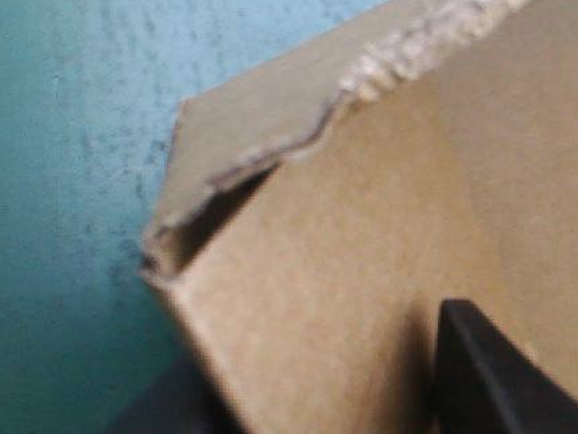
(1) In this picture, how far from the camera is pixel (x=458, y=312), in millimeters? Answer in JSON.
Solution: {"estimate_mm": 110}
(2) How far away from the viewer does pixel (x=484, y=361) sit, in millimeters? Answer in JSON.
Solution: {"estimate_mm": 93}
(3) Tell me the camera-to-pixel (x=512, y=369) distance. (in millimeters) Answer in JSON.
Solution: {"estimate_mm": 90}
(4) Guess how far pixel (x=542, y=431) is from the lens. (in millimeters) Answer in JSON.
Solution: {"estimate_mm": 76}
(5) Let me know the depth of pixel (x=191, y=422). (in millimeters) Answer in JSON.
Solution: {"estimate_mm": 83}
